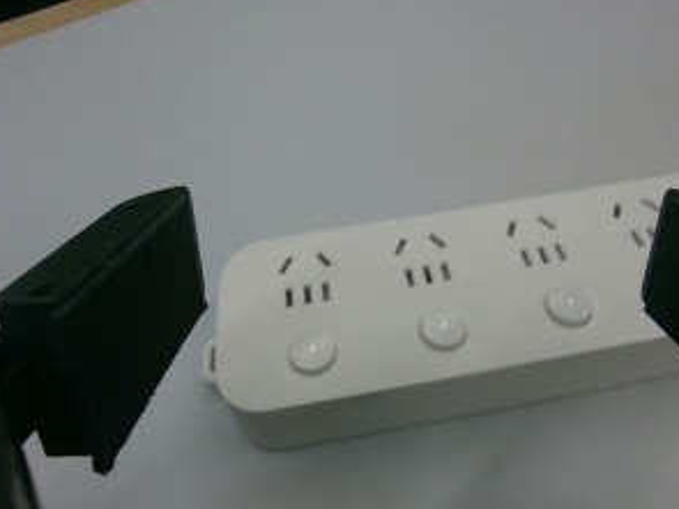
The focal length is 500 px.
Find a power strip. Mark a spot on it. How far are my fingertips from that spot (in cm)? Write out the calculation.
Where the fingertips would meet: at (431, 241), depth ≈ 11.2 cm
Power strip: at (429, 318), depth ≈ 16.2 cm
Forward = object depth − fingertip depth = 16.2 − 11.2 = 5.0 cm
Right of the fingertips ≈ 0.4 cm
Down from the fingertips ≈ 2.6 cm
Total distance = √(forward² + right² + down²) = √(5.0² + 0.4² + 2.6²) = 5.6 cm
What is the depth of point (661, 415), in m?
0.168
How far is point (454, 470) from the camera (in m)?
0.161
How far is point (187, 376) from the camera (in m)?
0.187
